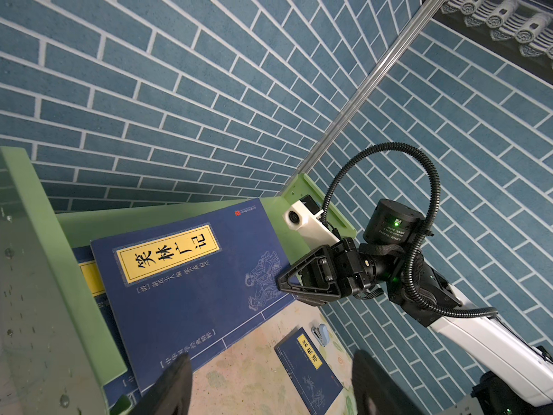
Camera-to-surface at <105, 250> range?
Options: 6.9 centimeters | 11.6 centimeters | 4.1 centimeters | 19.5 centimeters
19.5 centimeters

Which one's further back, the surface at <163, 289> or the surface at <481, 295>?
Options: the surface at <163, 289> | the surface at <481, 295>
the surface at <481, 295>

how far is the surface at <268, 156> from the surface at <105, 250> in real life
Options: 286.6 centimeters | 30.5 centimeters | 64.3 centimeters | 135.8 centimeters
64.3 centimeters

